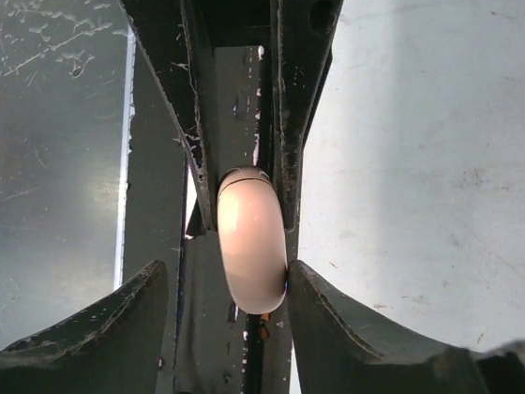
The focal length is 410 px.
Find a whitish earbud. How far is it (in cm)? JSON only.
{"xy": [249, 213], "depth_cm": 13.3}
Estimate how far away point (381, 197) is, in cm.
26.3
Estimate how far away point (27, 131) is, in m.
0.409
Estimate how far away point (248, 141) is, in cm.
30.3
